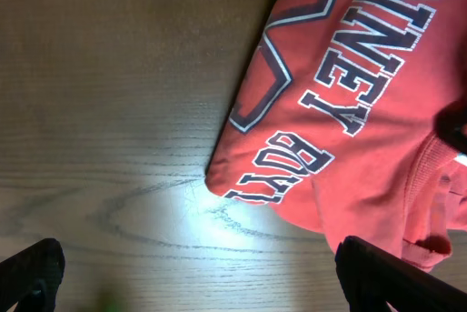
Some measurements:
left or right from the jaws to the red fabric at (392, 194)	Right
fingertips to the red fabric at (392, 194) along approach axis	101 millimetres
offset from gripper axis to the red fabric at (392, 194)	Right 135 millimetres, down 47 millimetres
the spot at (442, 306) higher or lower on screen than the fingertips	Lower
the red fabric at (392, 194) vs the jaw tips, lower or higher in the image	Higher
